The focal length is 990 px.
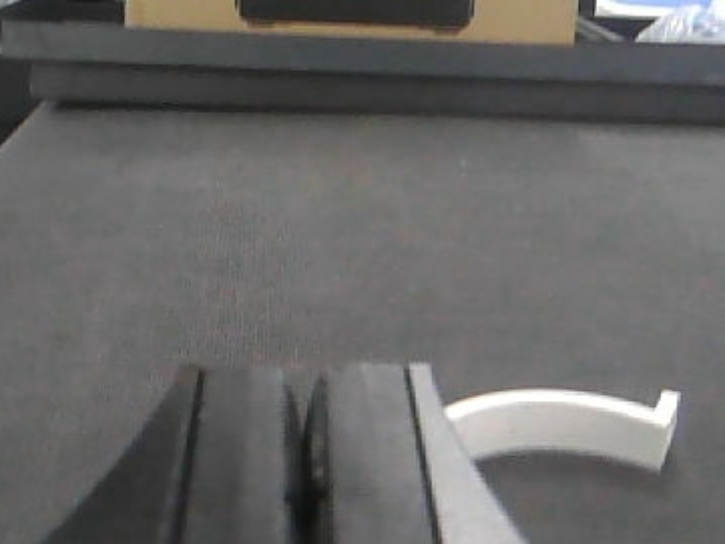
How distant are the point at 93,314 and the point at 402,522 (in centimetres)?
47.9

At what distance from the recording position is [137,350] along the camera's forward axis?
508mm

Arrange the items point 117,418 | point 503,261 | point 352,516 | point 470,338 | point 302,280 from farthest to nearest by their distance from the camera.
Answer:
1. point 503,261
2. point 302,280
3. point 470,338
4. point 117,418
5. point 352,516

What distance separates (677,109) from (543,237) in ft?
1.298

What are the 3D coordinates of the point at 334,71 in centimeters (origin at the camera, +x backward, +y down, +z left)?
(-96.0, -19.8, 2.7)

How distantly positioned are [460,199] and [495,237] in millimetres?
77

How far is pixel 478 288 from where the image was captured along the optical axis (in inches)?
24.06

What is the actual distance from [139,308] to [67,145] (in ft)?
1.113

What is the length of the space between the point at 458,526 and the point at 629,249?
623 millimetres

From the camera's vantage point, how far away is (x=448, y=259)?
64.9 cm

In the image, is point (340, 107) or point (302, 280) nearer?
point (302, 280)

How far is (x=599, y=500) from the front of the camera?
42.5 centimetres

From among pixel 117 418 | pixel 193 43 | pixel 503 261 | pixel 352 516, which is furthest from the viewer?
pixel 193 43

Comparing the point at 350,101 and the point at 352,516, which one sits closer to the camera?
the point at 352,516

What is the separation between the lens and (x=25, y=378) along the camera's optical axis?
0.475 metres

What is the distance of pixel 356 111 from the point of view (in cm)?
98.6

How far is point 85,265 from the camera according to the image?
1.972 ft

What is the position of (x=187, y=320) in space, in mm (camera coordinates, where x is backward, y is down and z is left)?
(-544, 27, 96)

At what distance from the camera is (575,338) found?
0.557 m

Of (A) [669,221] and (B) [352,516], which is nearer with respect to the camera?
(B) [352,516]

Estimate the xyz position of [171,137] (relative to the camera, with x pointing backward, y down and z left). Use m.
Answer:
(-0.872, -0.120, 0.172)

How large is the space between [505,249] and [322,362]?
0.676 feet

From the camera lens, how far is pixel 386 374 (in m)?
0.112
